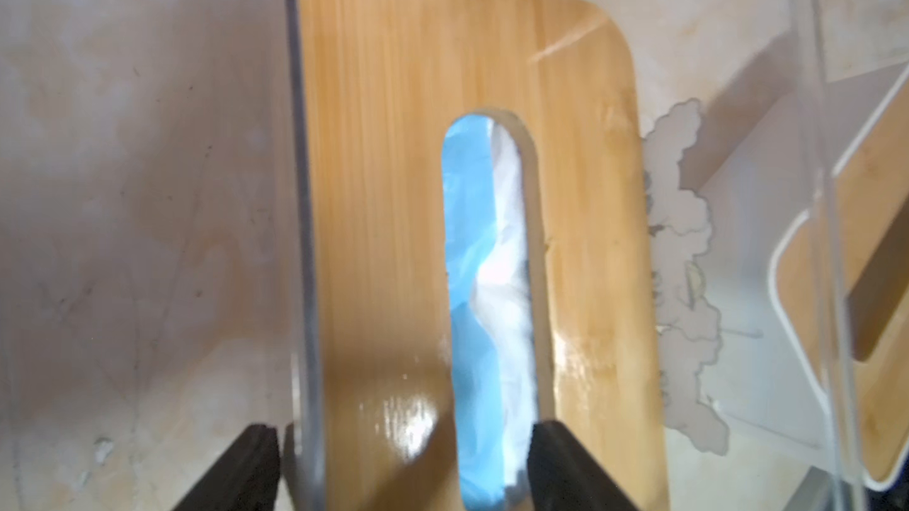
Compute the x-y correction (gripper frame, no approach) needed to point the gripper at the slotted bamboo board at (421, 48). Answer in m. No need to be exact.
0.01 meters right and 0.07 meters up.
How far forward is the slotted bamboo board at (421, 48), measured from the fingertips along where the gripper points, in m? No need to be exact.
0.06 meters.
